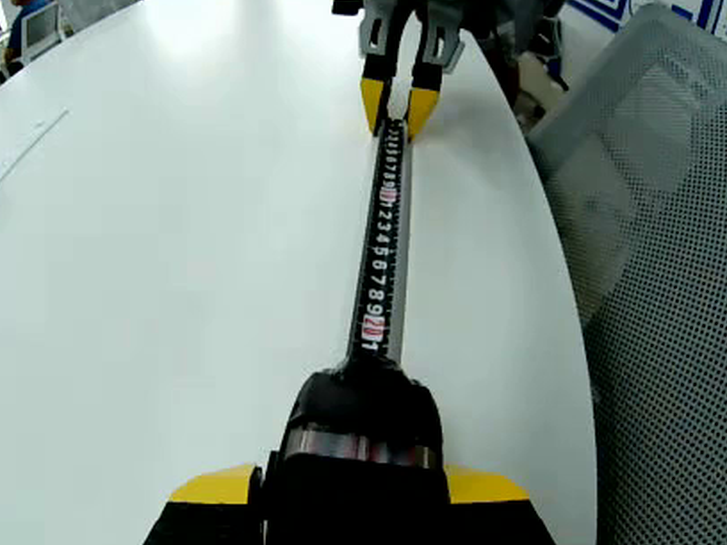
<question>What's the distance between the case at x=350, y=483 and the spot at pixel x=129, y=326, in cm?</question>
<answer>It comes to 17.6 cm.</answer>
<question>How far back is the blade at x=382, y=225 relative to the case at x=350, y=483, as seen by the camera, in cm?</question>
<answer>The gap is 16.0 cm.</answer>
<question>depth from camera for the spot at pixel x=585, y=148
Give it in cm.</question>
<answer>Approximately 28.7 cm.</answer>
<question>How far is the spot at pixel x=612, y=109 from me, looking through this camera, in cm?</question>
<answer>I'd say 26.1 cm.</answer>
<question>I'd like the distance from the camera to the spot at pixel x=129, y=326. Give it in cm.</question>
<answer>Somewhere near 19.0 cm.</answer>
